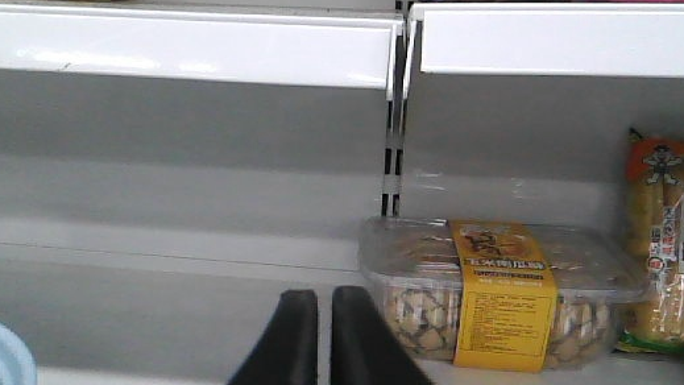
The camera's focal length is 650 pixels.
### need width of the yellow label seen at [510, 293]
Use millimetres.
Somewhere near 72 millimetres.

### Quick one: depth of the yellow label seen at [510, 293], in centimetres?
The yellow label seen at [510, 293] sits about 52.3 centimetres away.

